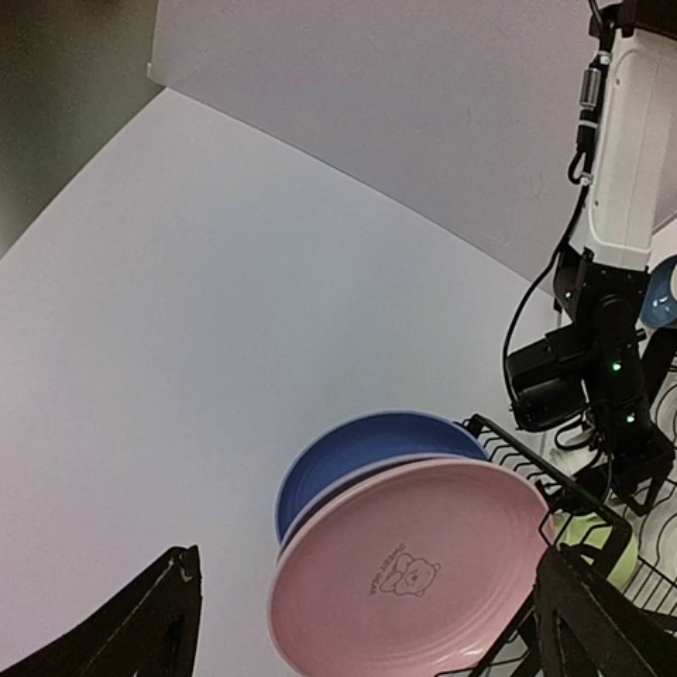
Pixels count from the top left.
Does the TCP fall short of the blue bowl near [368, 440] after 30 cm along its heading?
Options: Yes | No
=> No
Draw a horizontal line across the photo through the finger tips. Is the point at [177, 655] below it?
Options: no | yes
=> yes
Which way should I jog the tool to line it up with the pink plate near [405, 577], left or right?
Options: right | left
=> right
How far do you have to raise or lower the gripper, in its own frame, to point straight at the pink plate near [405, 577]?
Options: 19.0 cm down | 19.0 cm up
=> 19.0 cm down
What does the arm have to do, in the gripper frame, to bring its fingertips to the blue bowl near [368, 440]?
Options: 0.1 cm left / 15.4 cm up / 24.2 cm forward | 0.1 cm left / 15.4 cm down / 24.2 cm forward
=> 0.1 cm left / 15.4 cm down / 24.2 cm forward
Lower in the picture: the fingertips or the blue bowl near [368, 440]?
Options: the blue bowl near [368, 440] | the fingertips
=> the fingertips
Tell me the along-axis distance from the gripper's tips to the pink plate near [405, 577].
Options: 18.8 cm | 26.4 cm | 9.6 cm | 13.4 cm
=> 13.4 cm
